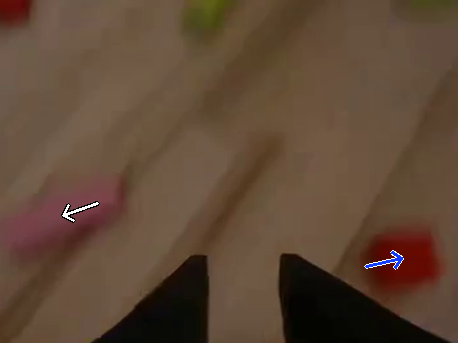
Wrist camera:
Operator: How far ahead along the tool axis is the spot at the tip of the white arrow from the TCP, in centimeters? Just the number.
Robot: 14.1
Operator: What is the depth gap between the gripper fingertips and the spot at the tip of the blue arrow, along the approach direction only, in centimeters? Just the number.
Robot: 11.3
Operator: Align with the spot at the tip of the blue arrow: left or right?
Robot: right
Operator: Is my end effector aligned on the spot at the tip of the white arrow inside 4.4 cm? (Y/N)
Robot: N
